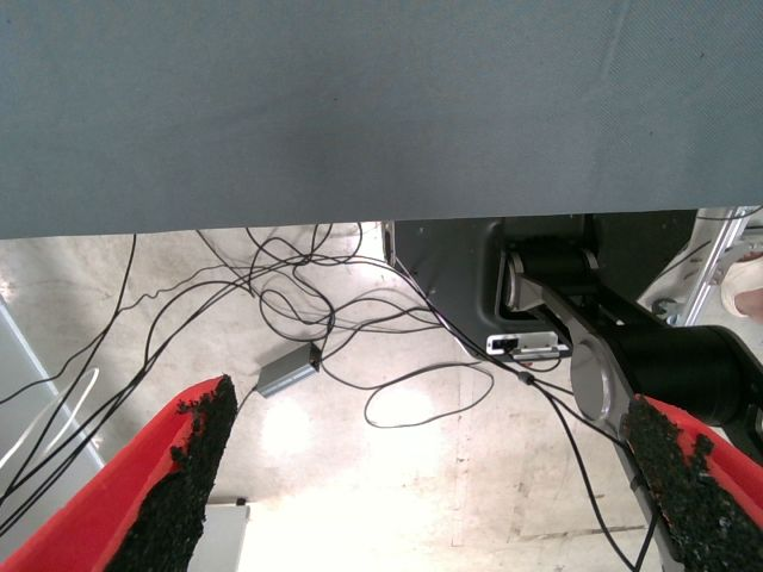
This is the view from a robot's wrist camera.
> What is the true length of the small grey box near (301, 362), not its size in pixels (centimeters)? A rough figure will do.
Approx. 21 cm.
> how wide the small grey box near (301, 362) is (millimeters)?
Approx. 92 mm.
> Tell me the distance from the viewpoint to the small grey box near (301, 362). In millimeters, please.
Approx. 1372 mm.
